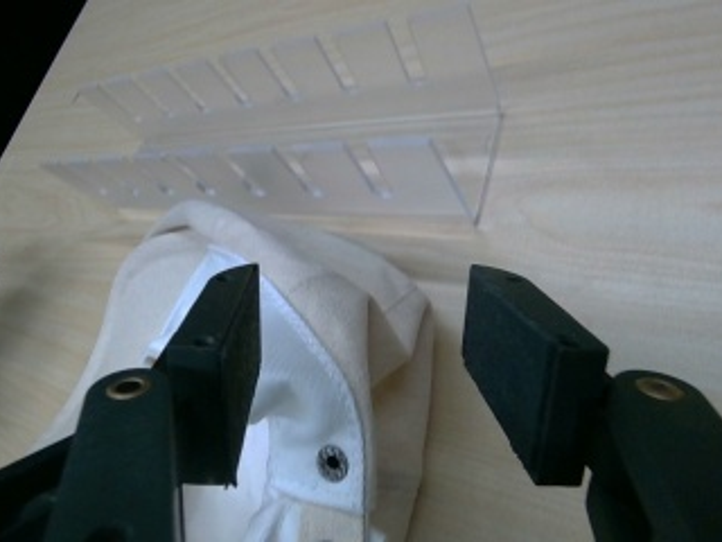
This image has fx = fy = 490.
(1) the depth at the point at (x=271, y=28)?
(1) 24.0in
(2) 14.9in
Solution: 2
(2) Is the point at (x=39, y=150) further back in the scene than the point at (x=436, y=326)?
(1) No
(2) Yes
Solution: 2
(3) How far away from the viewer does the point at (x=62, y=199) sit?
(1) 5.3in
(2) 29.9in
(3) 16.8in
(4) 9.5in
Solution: 3
